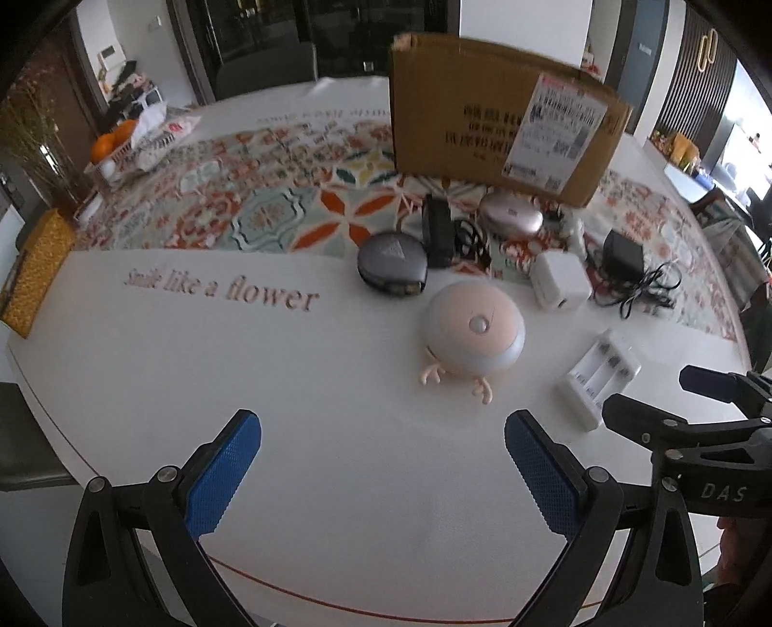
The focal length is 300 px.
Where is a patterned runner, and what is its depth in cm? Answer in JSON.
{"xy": [270, 212], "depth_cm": 29.0}
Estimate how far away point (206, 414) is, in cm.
19.4
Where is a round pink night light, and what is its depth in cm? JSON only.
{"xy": [475, 334], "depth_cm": 17.8}
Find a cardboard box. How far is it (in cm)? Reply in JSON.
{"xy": [497, 132], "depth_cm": 22.4}
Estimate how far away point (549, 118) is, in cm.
19.1
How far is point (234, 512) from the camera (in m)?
0.160
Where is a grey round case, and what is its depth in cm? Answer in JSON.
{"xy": [392, 263], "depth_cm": 21.4}
